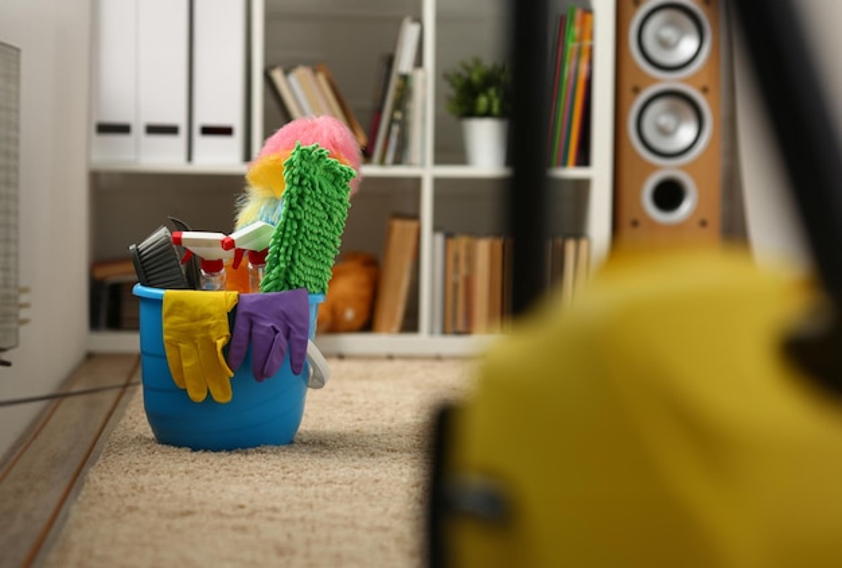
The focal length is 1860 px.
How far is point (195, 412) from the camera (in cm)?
278.4
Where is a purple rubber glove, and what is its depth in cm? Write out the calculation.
Pixel: (271, 331)
Edge pixels: (252, 372), (299, 288)
Size in the image = sqrt((299 - 252)^2 + (372 - 288)^2) = 96 px
Real size ≈ 14.1 cm
Distance from the camera = focal length * real size / size in the image = 1860 * 14.1 / 96 = 273.2 cm
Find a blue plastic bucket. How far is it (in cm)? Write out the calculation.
Pixel: (211, 416)
Edge pixels: (140, 362), (300, 423)
Size in the image = sqrt((300 - 140)^2 + (423 - 362)^2) = 171 px
Real size ≈ 25.7 cm
Distance from the camera = focal length * real size / size in the image = 1860 * 25.7 / 171 = 279.5 cm
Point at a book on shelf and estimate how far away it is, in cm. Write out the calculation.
Pixel: (570, 86)
Edge pixels: (565, 164), (576, 7)
Size in the image = sqrt((576 - 565)^2 + (164 - 7)^2) = 157 px
Real size ≈ 34.6 cm
Distance from the camera = focal length * real size / size in the image = 1860 * 34.6 / 157 = 409.9 cm
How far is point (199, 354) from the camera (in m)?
2.727
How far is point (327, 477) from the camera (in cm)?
266.6
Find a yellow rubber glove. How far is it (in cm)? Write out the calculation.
Pixel: (199, 341)
Edge pixels: (193, 291), (205, 397)
Size in the image = sqrt((205 - 193)^2 + (397 - 291)^2) = 107 px
Real size ≈ 15.7 cm
Distance from the camera = focal length * real size / size in the image = 1860 * 15.7 / 107 = 272.9 cm
